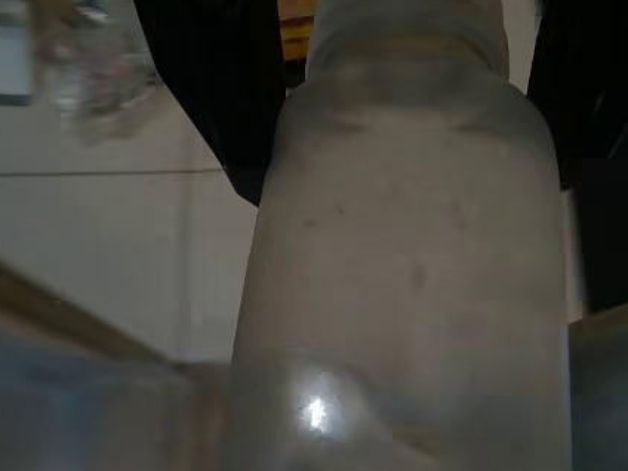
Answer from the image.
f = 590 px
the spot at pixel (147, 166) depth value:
0.883 m.
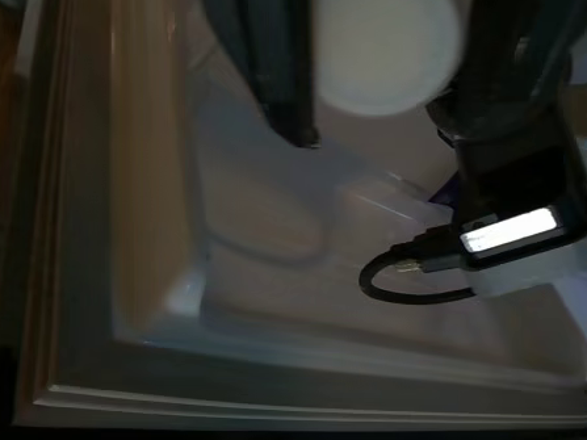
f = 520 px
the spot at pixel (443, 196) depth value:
0.531 m.
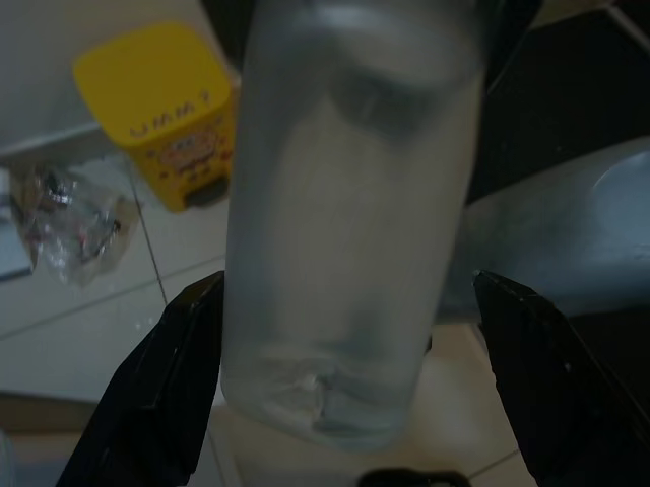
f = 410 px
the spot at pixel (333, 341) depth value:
0.094 m.
